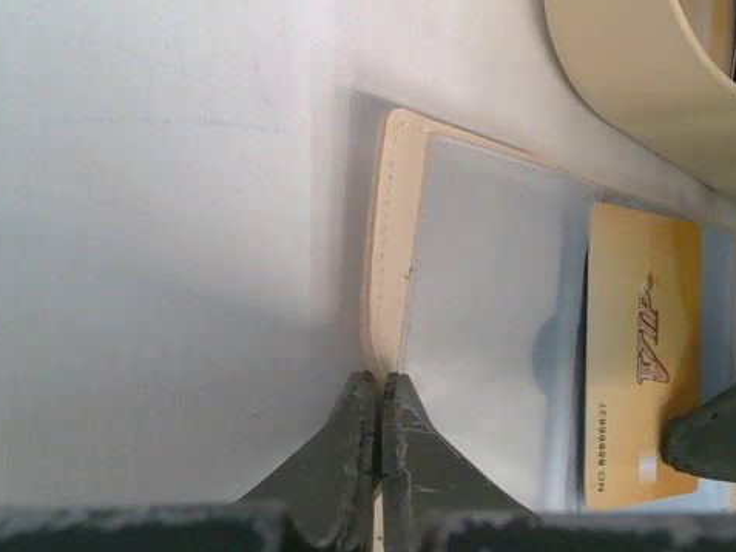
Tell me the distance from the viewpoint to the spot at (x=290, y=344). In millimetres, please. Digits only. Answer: 145
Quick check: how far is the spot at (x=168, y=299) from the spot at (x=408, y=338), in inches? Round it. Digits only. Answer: 2
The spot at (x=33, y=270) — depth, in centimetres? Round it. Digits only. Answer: 12
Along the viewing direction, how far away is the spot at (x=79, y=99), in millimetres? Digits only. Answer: 129
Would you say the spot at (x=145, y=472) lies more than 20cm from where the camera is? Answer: No
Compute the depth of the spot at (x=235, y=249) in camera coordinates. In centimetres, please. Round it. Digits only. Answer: 14
